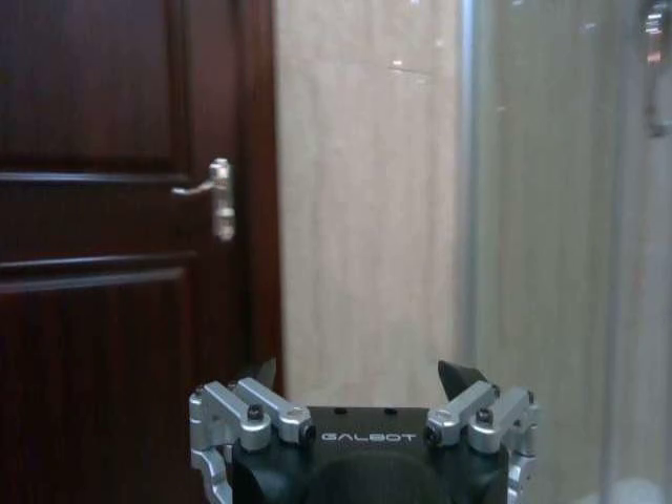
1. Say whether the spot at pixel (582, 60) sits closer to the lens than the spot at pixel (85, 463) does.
Nope
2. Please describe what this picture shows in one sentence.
The picture shows a black and silver robotic gripper in front of a dark wooden door with a metal handle, a beige wall and a glass panel on the right.
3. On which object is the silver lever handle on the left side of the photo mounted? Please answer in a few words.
On the dark wooden door.
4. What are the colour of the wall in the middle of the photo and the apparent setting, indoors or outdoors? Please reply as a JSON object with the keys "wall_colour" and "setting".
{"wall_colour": "beige", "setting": "indoors"}
